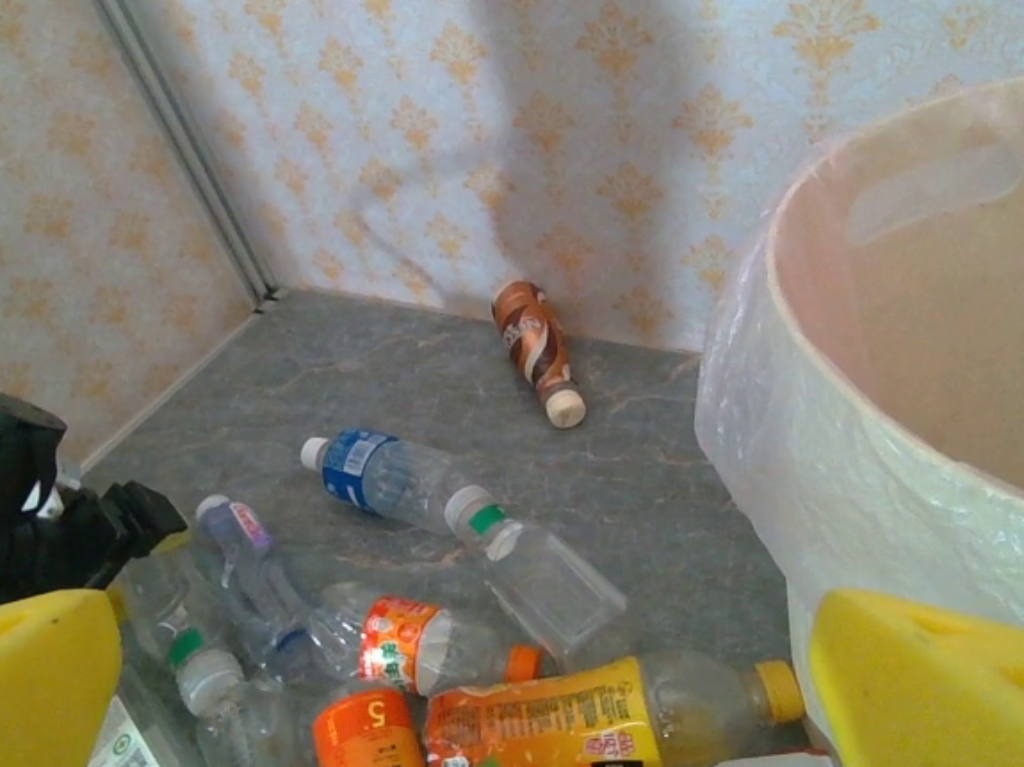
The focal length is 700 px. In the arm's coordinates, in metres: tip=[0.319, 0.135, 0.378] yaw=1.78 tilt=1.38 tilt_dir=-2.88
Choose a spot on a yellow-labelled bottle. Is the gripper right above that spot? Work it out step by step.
Yellow-labelled bottle: at (670, 712)
Going straight down, the gripper lands: below the image
Gap right in the image ≈ 0.036 m
Gap up in the image ≈ 0.124 m
Image right, in the arm's axes = (cos(yaw), sin(yaw)) = (cos(1.78), sin(1.78)) = (-0.208, 0.978)
Image up, in the arm's axes = (-sin(yaw), cos(yaw)) = (-0.978, -0.208)
Move = gap right · image right + gap up · image up = 0.036 · (-0.208, 0.978) + 0.124 · (-0.978, -0.208) = (-0.129, 0.009) m
Target = tip + move = (0.319, 0.135) + (-0.129, 0.009) = (0.190, 0.144) m
Length of the move = √((-0.129)² + 0.009²) = 0.129 m
Lined up (within 0.02 m)? 0.129 ≥ 0.02, so no
